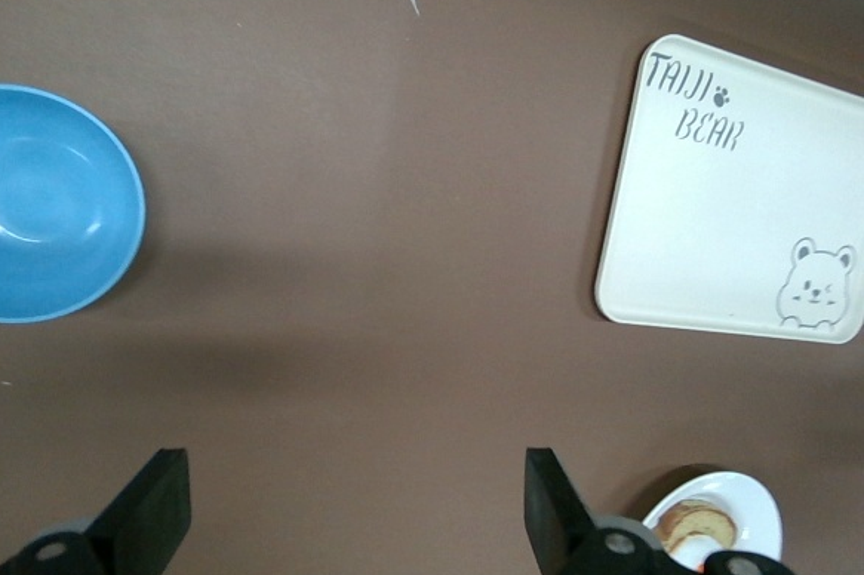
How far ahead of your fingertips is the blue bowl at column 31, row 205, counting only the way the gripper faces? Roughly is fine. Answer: 20 centimeters.
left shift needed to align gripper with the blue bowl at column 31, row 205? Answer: Yes.
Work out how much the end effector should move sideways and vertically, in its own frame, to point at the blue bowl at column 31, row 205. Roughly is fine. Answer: Left 22 centimeters, up 7 centimeters.
